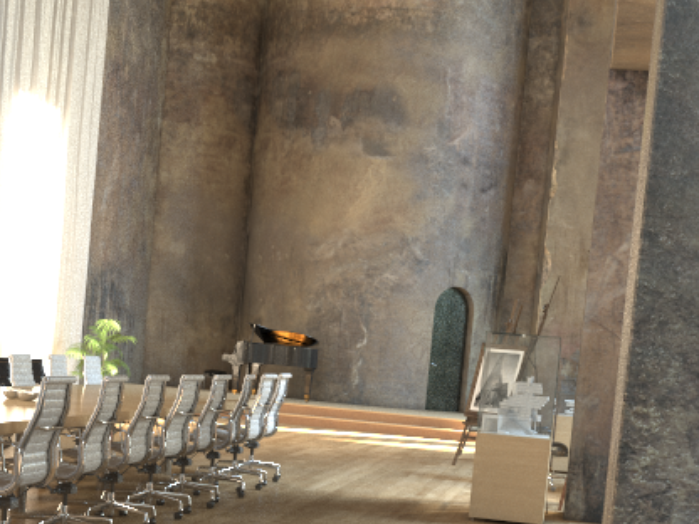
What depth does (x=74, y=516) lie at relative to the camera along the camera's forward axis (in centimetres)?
868

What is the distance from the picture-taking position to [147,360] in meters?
27.5

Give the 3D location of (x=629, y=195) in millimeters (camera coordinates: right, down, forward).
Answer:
(2361, -542, 12820)

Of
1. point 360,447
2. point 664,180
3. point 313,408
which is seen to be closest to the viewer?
point 664,180

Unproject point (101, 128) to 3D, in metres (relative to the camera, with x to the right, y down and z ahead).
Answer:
(-4.05, -2.16, 24.34)

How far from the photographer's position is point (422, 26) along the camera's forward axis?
27.0 metres

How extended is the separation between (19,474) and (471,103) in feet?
67.5

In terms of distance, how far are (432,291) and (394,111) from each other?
10.7 ft

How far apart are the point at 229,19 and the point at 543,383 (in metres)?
26.2

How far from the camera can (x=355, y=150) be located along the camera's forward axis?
26.9 metres

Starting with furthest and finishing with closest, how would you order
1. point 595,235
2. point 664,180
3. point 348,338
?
point 348,338
point 595,235
point 664,180

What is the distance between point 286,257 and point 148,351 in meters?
3.12

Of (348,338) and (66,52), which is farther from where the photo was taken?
(348,338)

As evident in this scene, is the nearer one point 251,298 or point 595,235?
point 595,235

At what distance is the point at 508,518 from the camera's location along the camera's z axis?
467 inches

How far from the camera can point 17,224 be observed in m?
20.5

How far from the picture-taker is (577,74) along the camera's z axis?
1992 cm

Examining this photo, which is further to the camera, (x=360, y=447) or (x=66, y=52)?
(x=66, y=52)

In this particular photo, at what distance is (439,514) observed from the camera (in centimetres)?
1216

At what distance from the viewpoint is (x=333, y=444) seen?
2010 centimetres

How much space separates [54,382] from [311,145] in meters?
19.9

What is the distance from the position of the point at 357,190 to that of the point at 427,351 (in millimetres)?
3158

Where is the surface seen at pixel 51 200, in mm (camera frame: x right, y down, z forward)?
(-4382, -895, 21748)
